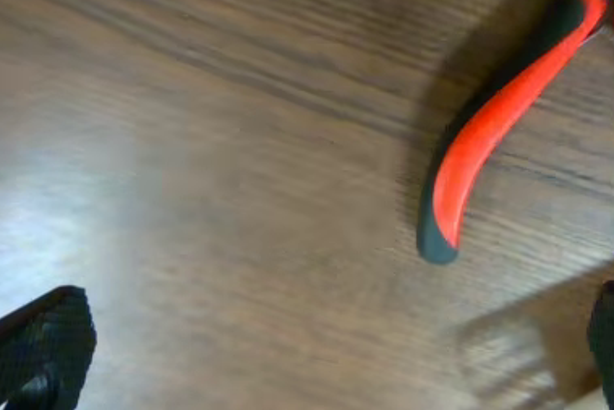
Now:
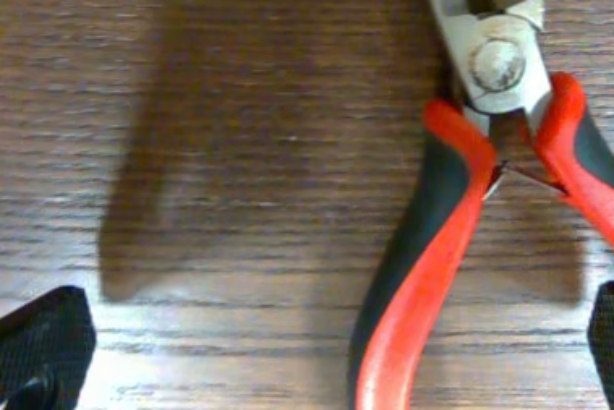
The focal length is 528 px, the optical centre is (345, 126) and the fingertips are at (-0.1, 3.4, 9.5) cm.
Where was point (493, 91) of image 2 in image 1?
out of view
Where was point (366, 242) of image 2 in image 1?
[480, 64]
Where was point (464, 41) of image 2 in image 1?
out of view
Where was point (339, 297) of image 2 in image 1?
[444, 100]
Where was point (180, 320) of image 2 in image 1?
[321, 79]
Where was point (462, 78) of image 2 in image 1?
out of view
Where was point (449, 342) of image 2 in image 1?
[505, 161]
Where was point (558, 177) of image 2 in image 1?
out of view
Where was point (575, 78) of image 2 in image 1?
out of view
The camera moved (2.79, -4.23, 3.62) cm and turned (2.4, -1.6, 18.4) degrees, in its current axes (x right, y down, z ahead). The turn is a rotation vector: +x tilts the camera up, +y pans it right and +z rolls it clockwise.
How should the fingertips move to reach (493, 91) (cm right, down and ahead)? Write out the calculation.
In image 1: out of view, so can't triangulate
Estimated depth ≈ 7.9 cm
Right of the camera = (x - centre x) * depth / focal length = (493 - 345) * 7.9 / 528 = 2.2 cm
Down from the camera = (y - centre y) * depth / focal length = (91 - 126) * 7.9 / 528 = -0.5 cm
Offset = (right, down, depth) - fingertips = (2.2, -0.5, 7.9) - (-0.1, 3.4, 9.5) = (2.3, -3.9, -1.6) cm
Between the fingers? no
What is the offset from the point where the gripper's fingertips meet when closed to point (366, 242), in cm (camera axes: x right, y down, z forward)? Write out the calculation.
In image 1: (480, 64)
Lens distortion: small
With the camera's turn undone = (480, 64) rotated by (-2.4, 1.6, -18.4) degrees = (472, 44)
Disparity in y = 44 - 242 = -198 px
Pixels from centre = 44 - 126 = -82 px
Depth = (focal length * move down - pixels from centre * move ahead) / disparity = (528 * (-4.23) - (-82) * 3.62) / (-198) = (-2233.44 - (-296.84)) / (-198) = -1936.6 / (-198) = 9.8 cm
Right of the camera = (x - centre x) * depth / focal length = (366 - 345) * 9.8 / 528 = 0.4 cm
Down from the camera = (y - centre y) * depth / focal length = (242 - 126) * 9.8 / 528 = 2.2 cm
Offset = (right, down, depth) - fingertips = (0.4, 2.2, 9.8) - (-0.1, 3.4, 9.5) = (0.5, -1.2, 0.3) cm
Between the fingers? maybe
